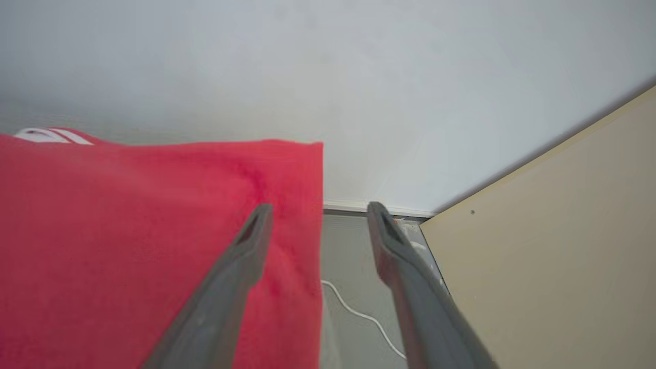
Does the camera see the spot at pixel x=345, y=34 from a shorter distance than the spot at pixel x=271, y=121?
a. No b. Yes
b
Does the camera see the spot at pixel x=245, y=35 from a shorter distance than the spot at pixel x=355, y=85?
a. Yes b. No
a
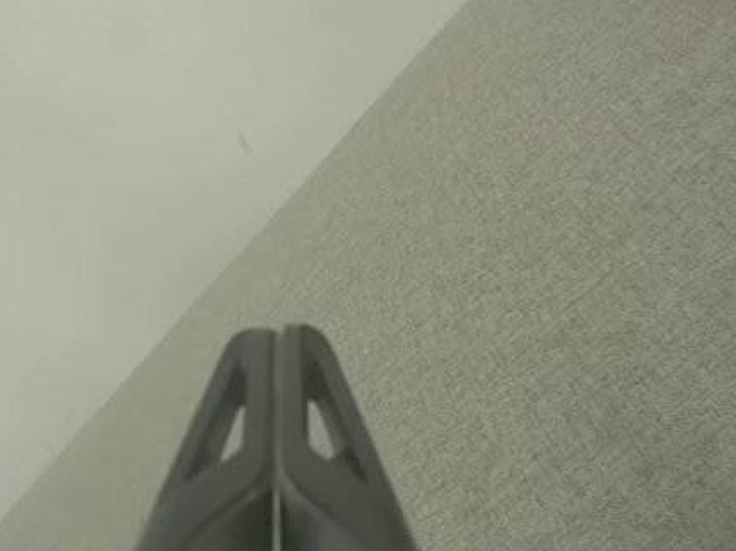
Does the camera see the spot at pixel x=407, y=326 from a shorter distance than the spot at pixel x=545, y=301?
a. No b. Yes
a
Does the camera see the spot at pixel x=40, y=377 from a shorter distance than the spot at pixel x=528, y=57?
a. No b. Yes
a
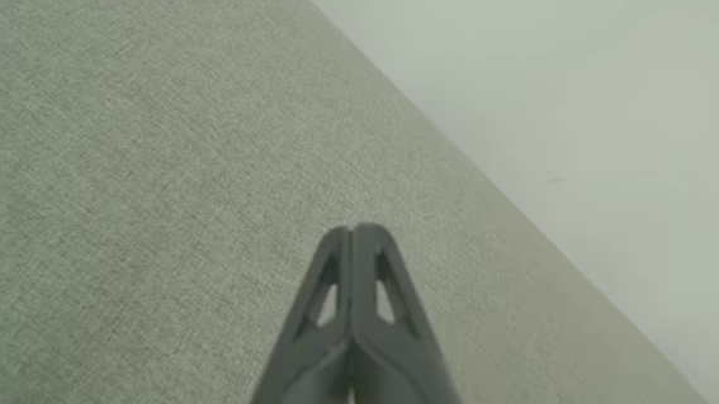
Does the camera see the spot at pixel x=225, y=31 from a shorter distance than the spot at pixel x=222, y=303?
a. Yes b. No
b
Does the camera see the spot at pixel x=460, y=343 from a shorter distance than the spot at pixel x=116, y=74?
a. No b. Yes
a
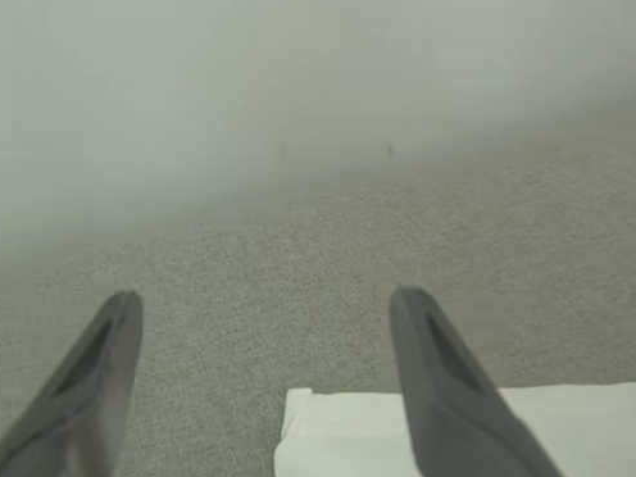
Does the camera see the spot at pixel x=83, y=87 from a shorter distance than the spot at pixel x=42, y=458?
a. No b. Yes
a
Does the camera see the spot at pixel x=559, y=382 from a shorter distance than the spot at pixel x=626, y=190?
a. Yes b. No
a
